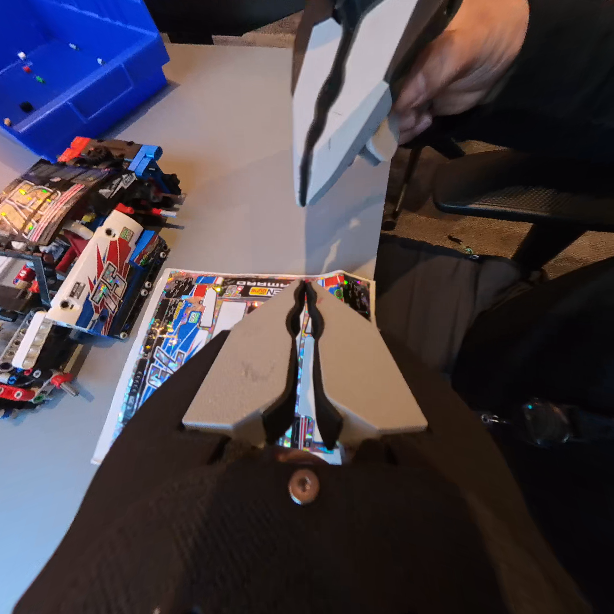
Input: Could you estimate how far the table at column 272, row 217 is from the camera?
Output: 259mm
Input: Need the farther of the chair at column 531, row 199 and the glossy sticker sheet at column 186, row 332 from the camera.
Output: the chair
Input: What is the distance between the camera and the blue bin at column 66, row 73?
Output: 381mm
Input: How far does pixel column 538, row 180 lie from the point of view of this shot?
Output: 272mm
